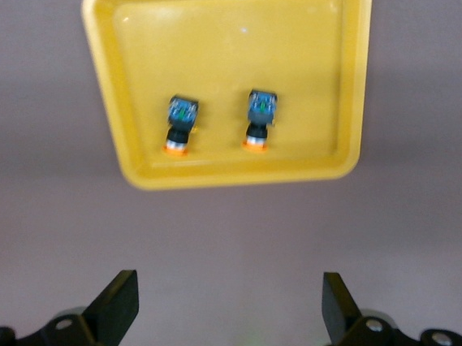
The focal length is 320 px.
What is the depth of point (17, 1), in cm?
38.0
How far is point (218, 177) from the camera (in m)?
0.454
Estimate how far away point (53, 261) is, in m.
0.537
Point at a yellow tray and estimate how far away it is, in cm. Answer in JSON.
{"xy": [235, 41], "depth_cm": 40.6}
